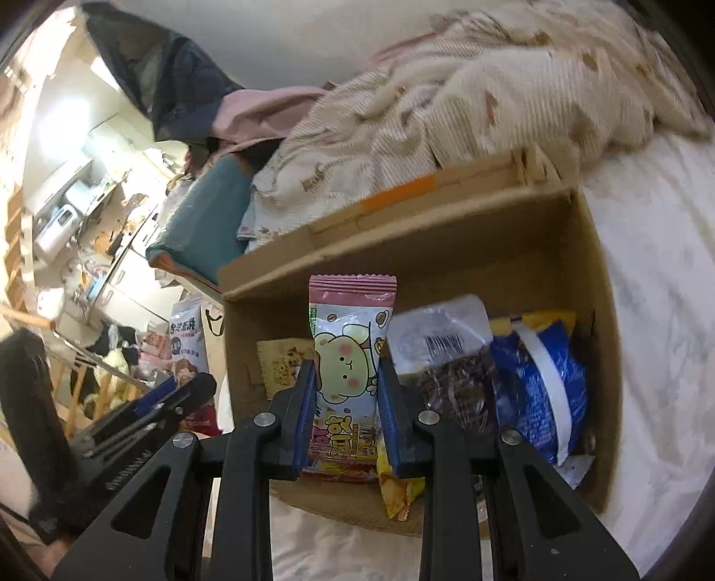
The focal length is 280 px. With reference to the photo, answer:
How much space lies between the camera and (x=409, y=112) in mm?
367

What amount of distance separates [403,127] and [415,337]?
0.36m

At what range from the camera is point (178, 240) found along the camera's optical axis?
0.49 m

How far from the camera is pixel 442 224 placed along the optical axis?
137mm

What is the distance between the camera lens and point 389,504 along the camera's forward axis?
145 mm

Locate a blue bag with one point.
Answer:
[541,384]

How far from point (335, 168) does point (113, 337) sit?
92.89 inches

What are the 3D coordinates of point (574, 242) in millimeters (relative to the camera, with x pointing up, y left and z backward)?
(32, -135, -119)

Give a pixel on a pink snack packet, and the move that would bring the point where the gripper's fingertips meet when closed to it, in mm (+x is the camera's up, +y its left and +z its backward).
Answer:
[349, 352], offset (13, 0, 15)

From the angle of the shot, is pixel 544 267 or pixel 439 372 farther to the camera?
pixel 544 267

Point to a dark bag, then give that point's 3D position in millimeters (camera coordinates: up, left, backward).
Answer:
(452, 380), at (-50, -64, -153)

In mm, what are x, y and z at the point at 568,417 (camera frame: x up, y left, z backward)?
(-60, -110, -94)

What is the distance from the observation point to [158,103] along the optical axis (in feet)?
2.01

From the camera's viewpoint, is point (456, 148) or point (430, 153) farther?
point (430, 153)

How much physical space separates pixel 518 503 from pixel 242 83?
1799 mm

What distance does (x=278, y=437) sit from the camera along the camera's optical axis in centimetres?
7.4

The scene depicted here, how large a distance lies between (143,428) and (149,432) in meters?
0.01

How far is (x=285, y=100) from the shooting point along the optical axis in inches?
30.27

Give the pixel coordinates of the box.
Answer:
(594, 286)

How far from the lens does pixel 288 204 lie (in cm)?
60.9

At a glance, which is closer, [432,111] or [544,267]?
[544,267]
